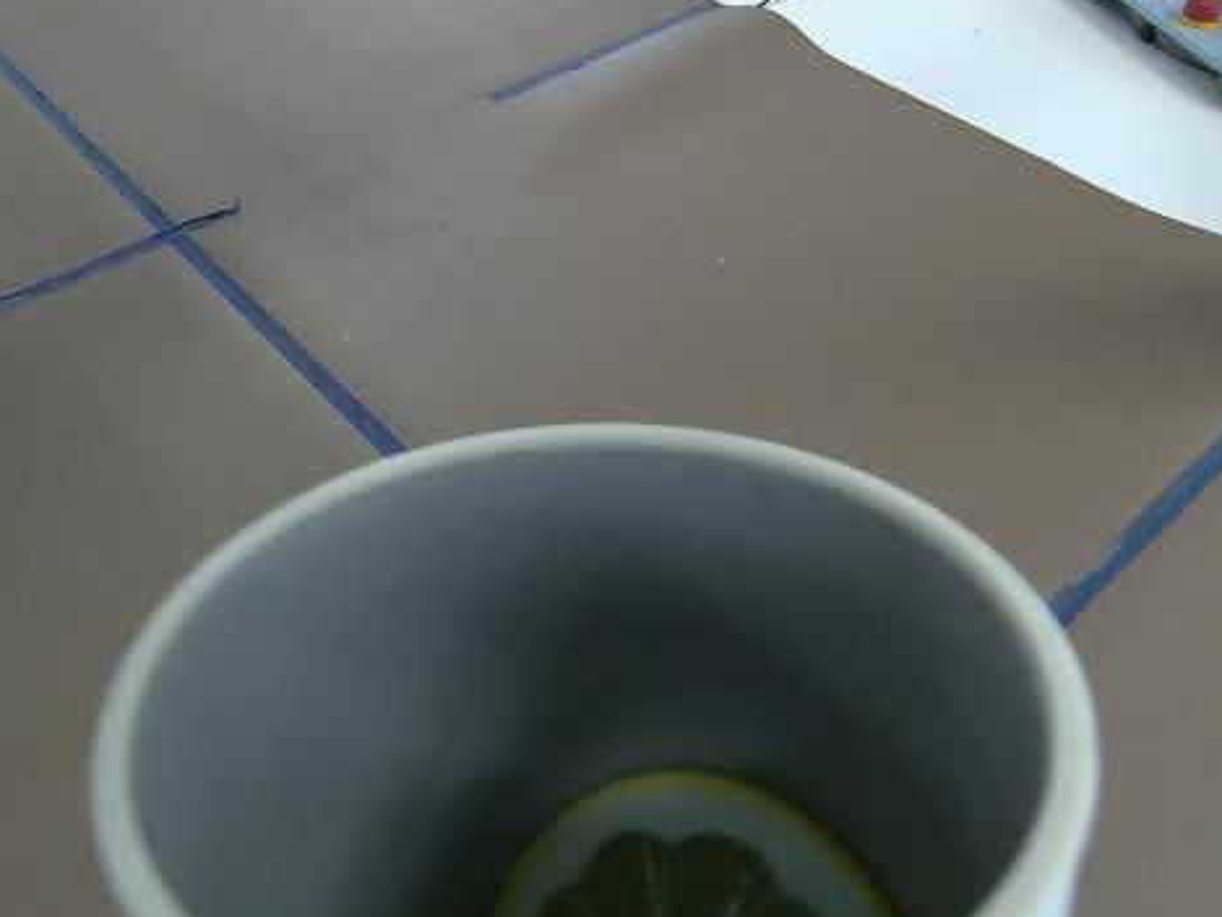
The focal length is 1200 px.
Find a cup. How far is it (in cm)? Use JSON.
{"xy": [491, 626], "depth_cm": 13.5}
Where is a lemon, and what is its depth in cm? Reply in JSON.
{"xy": [665, 855], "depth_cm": 13.1}
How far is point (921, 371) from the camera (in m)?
0.530
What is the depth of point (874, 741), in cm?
12.5
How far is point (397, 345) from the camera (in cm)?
54.2
